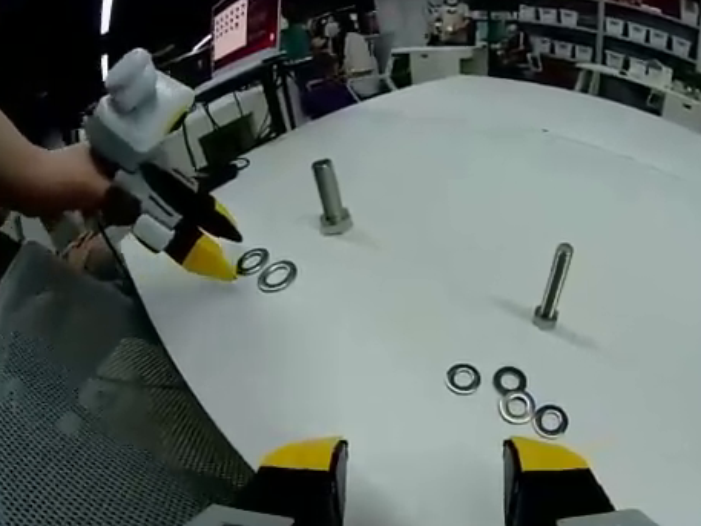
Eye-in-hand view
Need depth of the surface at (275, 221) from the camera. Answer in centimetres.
The camera is 35.7 centimetres from the surface at (275, 221).
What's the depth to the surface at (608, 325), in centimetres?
Roughly 16.2 centimetres from the viewpoint.
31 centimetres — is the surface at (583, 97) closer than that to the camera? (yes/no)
no
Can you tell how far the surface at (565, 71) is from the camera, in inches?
135.6 inches, roughly.
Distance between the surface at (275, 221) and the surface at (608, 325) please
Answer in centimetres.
approx 33.1 centimetres
